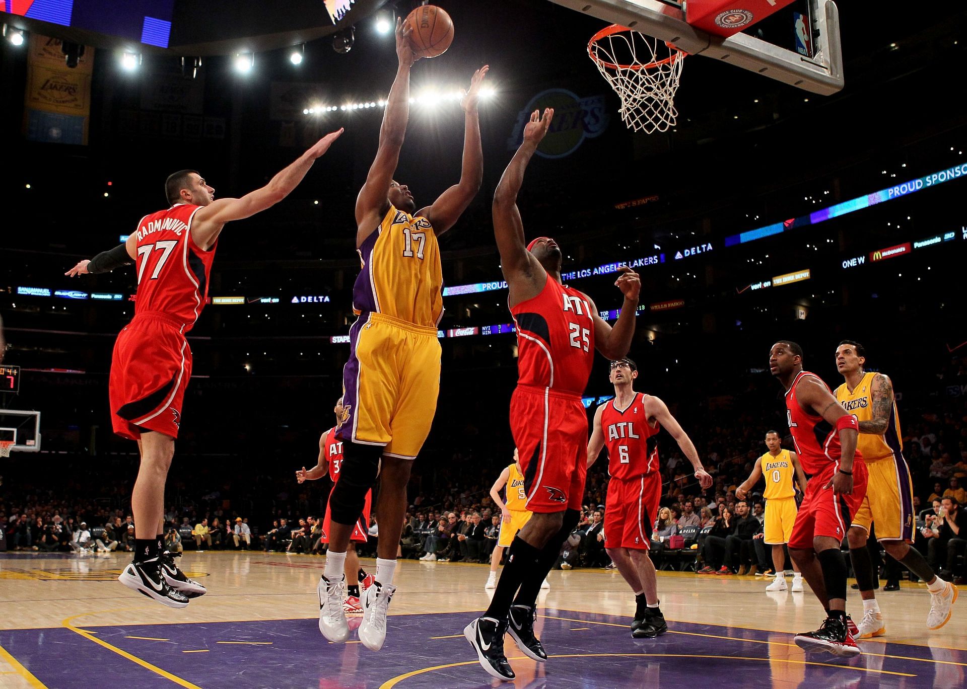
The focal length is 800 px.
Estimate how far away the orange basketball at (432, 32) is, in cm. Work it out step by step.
Endpoints: (428, 4), (428, 58)
True size ≈ 31.8 cm
Apparent size = 58 - 4 = 54 px
Depth = focal length * true size / apparent size = 800 * 31.8 / 54 = 471.1 cm
